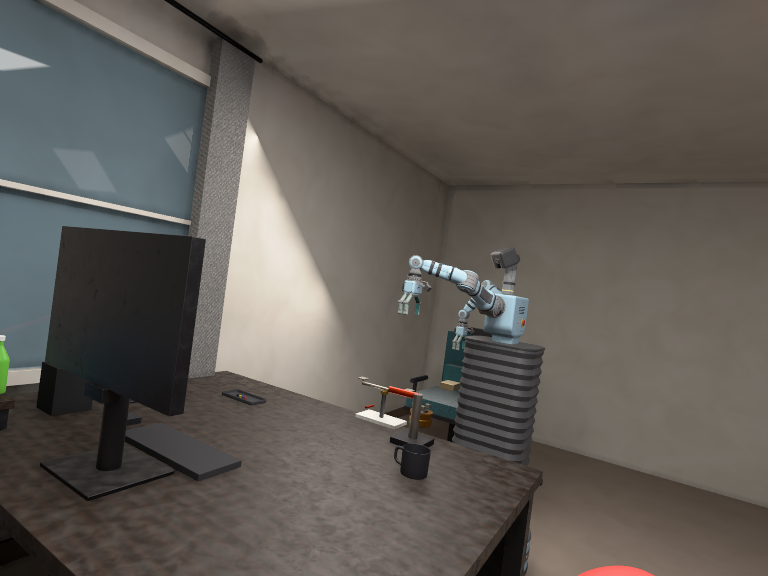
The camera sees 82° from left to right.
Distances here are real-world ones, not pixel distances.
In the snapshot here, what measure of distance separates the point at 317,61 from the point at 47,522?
257.7 centimetres

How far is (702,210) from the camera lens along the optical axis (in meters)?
3.986

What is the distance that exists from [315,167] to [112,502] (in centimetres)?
260.2

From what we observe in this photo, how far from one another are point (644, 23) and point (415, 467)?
2.123m

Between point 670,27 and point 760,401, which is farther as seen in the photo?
point 760,401

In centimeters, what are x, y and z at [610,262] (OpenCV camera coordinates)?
(222.4, -25.0, 434.5)

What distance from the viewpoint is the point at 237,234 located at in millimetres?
2759

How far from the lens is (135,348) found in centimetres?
116.2

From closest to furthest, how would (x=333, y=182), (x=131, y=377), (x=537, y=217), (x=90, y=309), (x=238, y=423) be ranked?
1. (x=131, y=377)
2. (x=90, y=309)
3. (x=238, y=423)
4. (x=333, y=182)
5. (x=537, y=217)

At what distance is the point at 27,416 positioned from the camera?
63.78 inches

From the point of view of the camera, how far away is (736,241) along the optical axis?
3.845 m

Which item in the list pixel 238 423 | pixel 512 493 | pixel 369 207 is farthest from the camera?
pixel 369 207

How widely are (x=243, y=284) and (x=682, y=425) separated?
155.37 inches

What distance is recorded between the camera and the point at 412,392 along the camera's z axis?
6.137ft

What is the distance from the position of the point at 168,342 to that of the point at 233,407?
1.045 m

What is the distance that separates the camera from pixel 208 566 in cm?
94.2

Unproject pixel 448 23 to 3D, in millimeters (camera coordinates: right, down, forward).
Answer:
(314, -1286, 2151)

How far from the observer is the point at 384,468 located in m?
1.570

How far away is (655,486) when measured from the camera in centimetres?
377.9

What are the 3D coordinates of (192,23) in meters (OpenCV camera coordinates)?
(-1.021, -1.410, 2.359)

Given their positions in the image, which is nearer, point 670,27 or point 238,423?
point 238,423

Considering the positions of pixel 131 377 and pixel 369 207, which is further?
pixel 369 207

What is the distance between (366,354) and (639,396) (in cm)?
258.7
